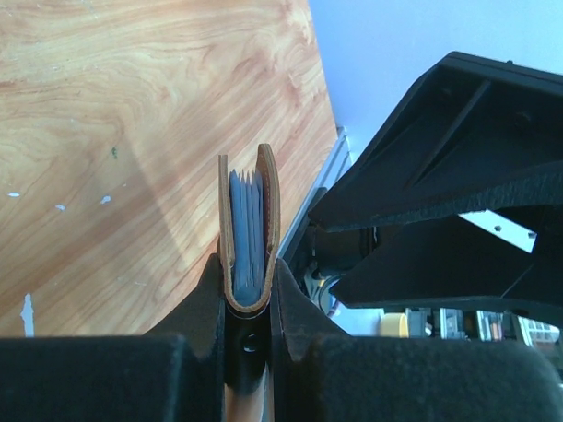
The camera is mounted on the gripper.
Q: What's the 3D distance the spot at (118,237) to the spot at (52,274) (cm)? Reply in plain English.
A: The estimated distance from the spot at (52,274) to the spot at (118,237) is 4.1 cm.
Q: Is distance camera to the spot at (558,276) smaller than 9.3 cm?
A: No.
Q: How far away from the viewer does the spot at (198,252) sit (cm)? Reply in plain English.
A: The depth of the spot at (198,252) is 26.1 cm.
